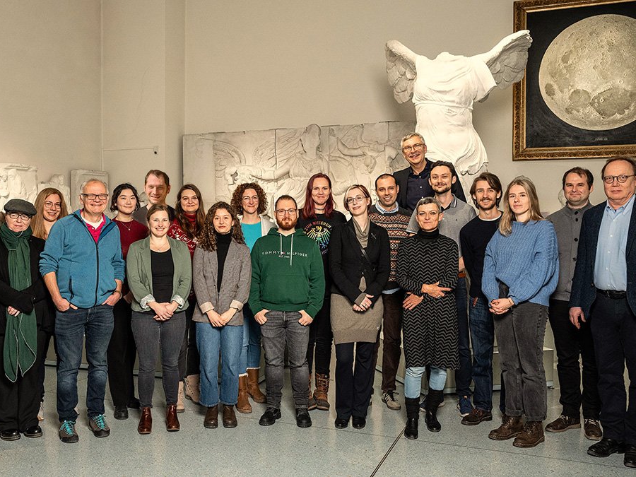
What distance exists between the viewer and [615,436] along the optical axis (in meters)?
3.95

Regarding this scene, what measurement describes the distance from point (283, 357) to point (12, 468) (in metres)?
1.73

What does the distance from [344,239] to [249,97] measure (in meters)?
6.70

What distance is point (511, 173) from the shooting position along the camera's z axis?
9.44 metres

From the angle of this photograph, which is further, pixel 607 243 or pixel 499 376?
pixel 499 376

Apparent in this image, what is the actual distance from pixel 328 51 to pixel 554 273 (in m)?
6.87

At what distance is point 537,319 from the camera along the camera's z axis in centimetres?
410

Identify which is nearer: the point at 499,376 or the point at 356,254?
the point at 356,254

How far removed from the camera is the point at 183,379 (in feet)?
16.0

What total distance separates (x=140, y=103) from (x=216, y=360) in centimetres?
708

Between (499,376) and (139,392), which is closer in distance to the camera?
(139,392)

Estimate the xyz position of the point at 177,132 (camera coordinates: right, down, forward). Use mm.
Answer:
(-2239, -1683, 10719)

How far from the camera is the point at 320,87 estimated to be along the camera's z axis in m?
10.2

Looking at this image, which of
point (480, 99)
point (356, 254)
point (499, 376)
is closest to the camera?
point (356, 254)

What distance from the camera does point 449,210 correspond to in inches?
189

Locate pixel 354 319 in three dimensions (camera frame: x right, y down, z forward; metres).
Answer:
(0.23, 0.51, 4.36)

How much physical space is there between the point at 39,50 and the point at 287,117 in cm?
370

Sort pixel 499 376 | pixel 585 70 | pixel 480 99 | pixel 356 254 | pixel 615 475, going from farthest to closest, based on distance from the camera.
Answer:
1. pixel 585 70
2. pixel 480 99
3. pixel 499 376
4. pixel 356 254
5. pixel 615 475

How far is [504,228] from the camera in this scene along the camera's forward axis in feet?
13.8

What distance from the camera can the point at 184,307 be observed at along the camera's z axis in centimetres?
427

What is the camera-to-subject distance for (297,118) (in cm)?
1035

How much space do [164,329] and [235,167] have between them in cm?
618

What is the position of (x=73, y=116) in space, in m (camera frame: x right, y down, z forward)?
(-3.71, -1.84, 10.15)
